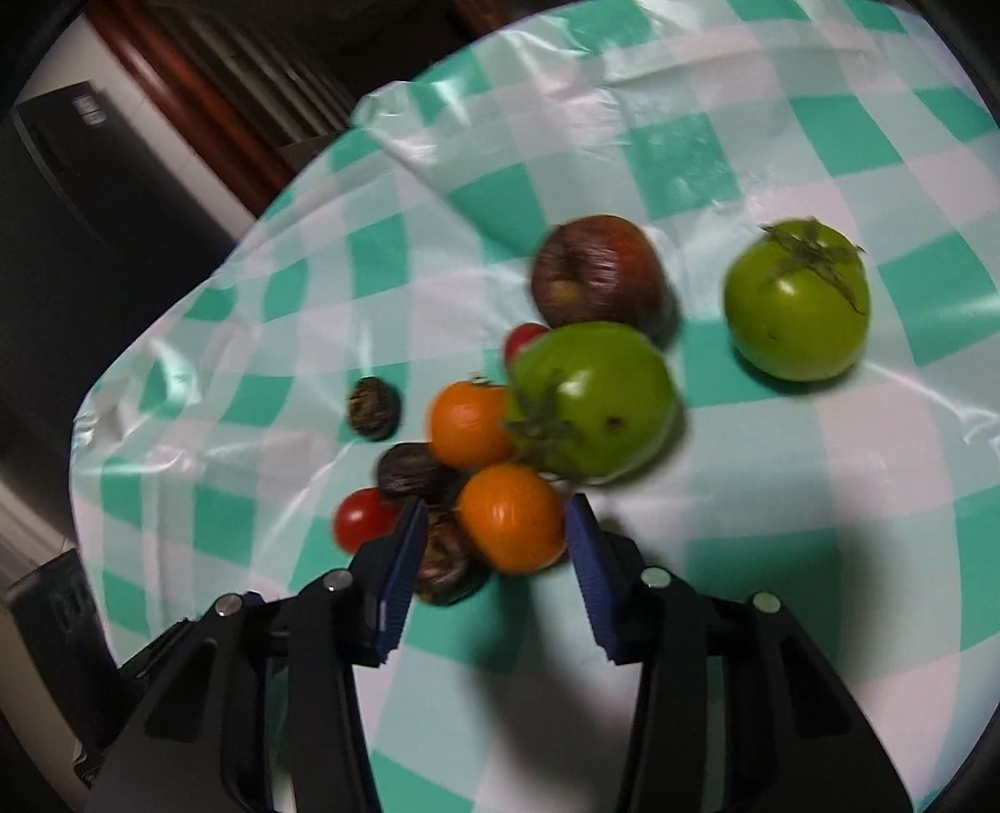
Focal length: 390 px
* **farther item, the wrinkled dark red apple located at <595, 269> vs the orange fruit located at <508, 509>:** The wrinkled dark red apple
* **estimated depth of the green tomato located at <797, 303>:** 0.09 m
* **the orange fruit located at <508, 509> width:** 0.03 m
